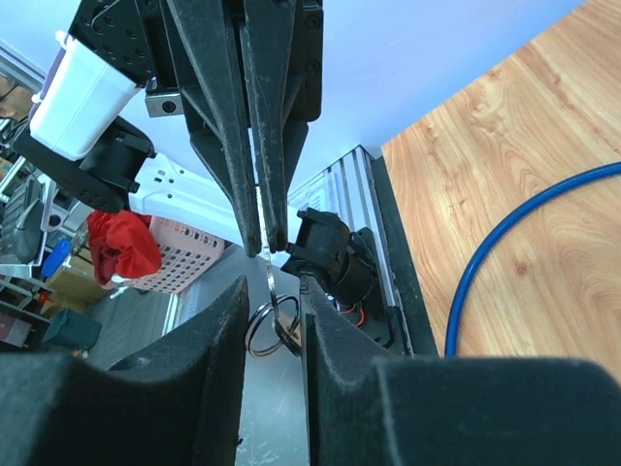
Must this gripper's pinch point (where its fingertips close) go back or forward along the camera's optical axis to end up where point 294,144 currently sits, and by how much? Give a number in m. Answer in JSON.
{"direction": "forward", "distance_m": 0.030}

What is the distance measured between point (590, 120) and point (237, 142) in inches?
19.94

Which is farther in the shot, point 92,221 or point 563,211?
point 92,221

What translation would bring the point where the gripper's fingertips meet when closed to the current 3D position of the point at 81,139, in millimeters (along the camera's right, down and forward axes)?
(-203, -107, 231)

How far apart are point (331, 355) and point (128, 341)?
11.582 feet

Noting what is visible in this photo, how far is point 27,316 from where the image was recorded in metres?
4.341

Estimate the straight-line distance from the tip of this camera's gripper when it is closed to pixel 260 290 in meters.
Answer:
0.626

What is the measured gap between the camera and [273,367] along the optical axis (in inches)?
25.08

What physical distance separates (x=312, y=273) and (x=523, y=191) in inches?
10.50

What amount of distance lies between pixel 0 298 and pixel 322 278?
515.8cm

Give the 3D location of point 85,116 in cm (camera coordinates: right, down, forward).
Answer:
(-19.3, -10.1, 34.8)

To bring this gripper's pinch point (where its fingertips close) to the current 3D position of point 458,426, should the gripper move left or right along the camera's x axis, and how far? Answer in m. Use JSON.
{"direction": "right", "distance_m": 0.023}

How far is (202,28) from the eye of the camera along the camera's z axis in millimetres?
131

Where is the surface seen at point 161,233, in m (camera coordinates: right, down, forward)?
(-0.289, 0.001, 0.796)

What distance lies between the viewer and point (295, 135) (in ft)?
0.597

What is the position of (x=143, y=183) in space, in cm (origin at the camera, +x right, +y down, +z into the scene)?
(-18.8, -5.6, 45.9)

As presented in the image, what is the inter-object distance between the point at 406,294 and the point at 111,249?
0.580 meters

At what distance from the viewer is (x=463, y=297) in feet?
1.564

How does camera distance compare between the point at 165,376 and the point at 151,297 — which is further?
the point at 151,297

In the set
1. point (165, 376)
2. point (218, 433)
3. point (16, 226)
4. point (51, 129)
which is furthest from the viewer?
point (16, 226)

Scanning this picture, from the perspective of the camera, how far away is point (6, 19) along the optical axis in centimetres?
59.3

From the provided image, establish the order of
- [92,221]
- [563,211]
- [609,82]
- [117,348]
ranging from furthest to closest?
[117,348], [92,221], [609,82], [563,211]

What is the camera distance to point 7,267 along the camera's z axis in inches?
26.23

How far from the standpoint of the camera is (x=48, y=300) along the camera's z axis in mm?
4130

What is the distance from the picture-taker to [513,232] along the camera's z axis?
0.482m

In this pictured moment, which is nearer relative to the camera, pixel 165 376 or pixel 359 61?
pixel 165 376

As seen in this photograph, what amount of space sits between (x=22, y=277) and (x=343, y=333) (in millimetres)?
751
